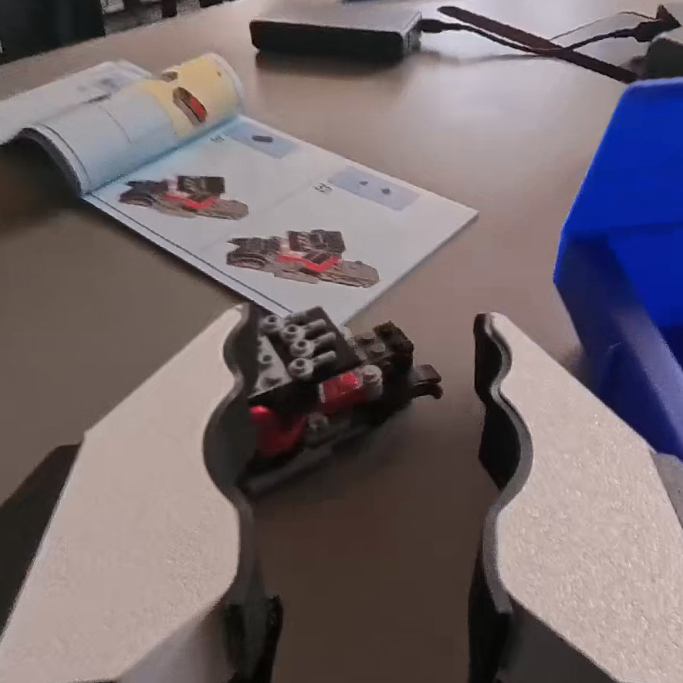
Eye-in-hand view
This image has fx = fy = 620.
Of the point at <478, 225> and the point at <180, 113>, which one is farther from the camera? point at <180, 113>
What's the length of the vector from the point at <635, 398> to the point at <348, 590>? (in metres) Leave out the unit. 0.108
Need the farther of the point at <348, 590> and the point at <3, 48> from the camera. point at <3, 48>
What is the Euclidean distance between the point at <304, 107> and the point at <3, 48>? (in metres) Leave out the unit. 0.763
